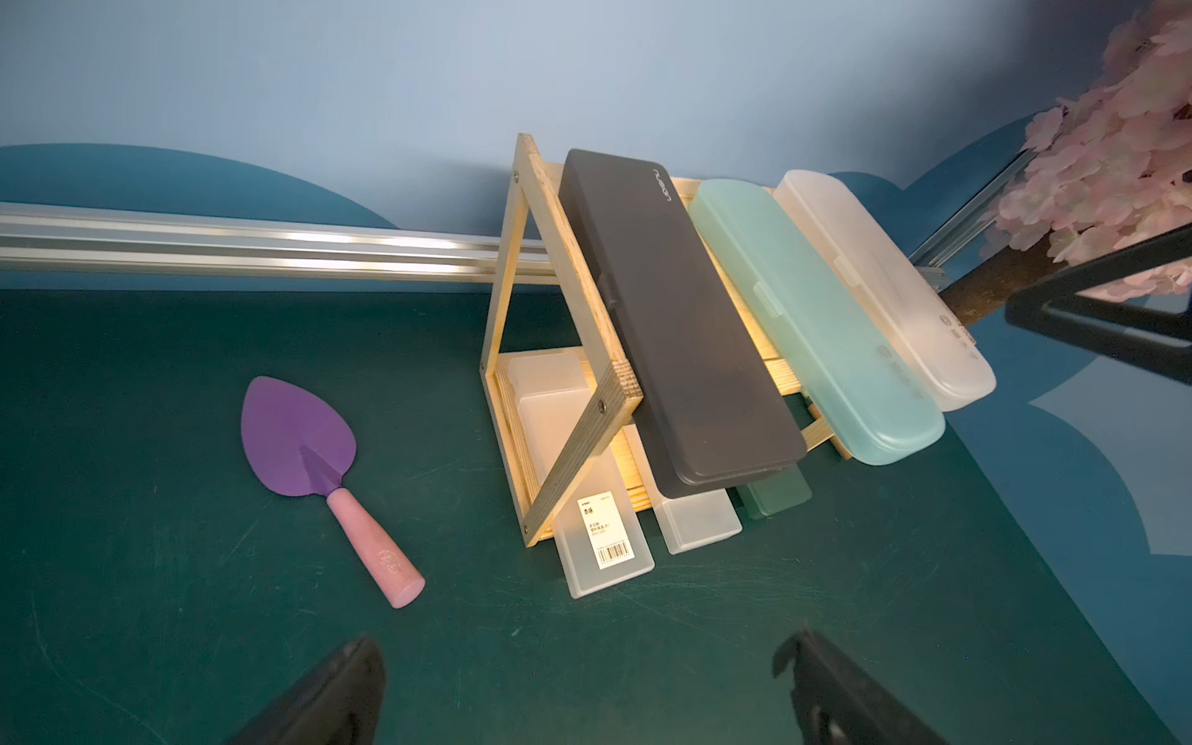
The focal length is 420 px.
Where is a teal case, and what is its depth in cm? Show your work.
Position in the image: (858, 381)
Endpoints: (708, 181), (911, 453)
Apparent span = sqrt((911 - 708)^2 + (453 - 181)^2) = 339 px
Physical span ≈ 19.7 cm
Depth = focal length * physical span / apparent span = 420 * 19.7 / 339 = 24.4 cm
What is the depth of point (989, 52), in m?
0.434
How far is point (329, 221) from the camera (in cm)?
38.3
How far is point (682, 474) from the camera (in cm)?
16.5
